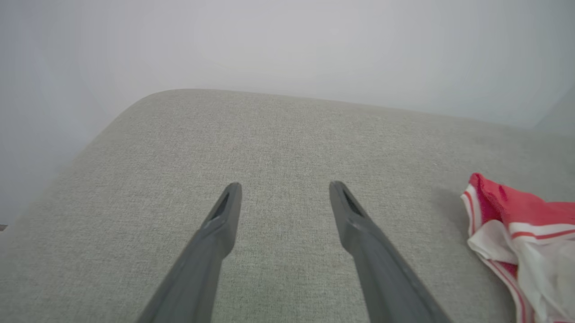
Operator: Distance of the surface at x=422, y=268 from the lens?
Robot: 18 centimetres
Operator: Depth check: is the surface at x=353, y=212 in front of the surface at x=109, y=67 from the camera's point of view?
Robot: yes
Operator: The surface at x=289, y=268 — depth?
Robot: 17 centimetres
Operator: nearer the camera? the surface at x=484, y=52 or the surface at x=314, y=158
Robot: the surface at x=314, y=158
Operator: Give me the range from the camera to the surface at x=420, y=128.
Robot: 34 centimetres
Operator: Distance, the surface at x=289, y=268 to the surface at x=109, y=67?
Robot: 66 centimetres
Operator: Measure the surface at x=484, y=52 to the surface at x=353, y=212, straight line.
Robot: 66 centimetres
